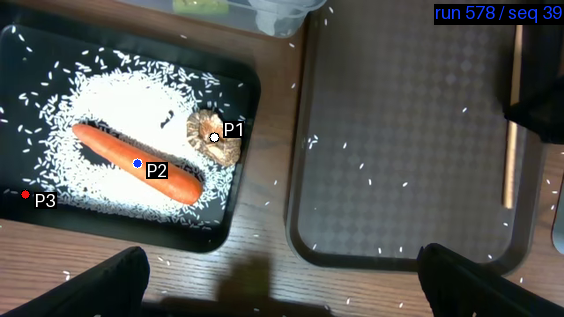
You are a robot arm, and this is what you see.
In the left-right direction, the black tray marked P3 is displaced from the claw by 26.0 cm to the left.
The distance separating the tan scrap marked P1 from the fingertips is 21.0 cm.
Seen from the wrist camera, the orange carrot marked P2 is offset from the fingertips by 14.2 cm to the left.
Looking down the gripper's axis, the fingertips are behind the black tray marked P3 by 16.9 cm.
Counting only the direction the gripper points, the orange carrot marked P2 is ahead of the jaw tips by 17.5 cm.
